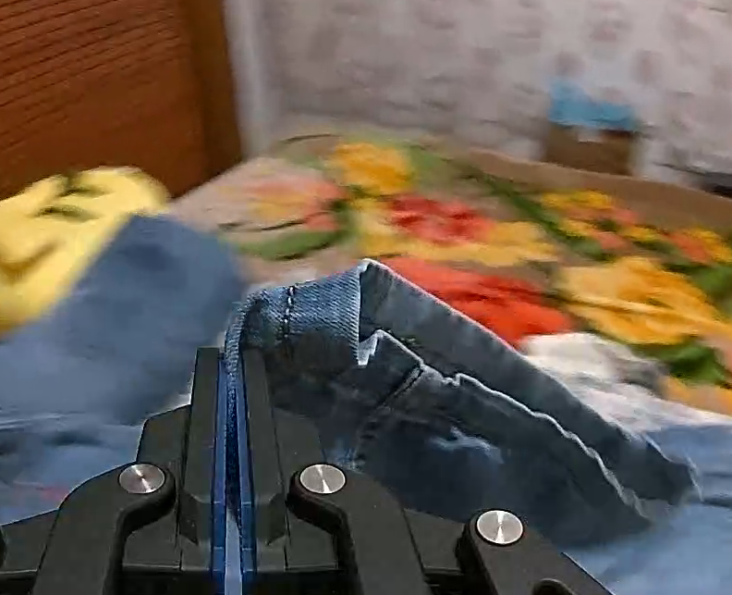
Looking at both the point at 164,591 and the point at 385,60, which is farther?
the point at 385,60

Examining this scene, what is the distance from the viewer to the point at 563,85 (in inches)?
75.34

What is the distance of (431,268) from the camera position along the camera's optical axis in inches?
41.23

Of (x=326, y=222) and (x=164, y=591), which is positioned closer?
(x=164, y=591)

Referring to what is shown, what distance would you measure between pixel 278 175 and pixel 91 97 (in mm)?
465

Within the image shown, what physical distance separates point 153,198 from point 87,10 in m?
0.439

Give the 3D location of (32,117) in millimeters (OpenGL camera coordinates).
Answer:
(-613, 333, -925)

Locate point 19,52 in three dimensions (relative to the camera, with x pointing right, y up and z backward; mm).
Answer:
(-613, 441, -854)

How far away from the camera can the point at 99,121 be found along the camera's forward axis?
1091mm

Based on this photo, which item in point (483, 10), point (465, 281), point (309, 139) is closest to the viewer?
point (465, 281)

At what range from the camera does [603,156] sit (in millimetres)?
1744

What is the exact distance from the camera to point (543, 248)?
111.8 cm

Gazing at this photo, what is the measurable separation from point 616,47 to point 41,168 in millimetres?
1807

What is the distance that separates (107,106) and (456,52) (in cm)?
134.7

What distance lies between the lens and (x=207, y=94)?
4.648 ft

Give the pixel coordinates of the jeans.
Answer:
[510, 424]

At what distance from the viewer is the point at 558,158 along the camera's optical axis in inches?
70.81

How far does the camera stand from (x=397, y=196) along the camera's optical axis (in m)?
1.279
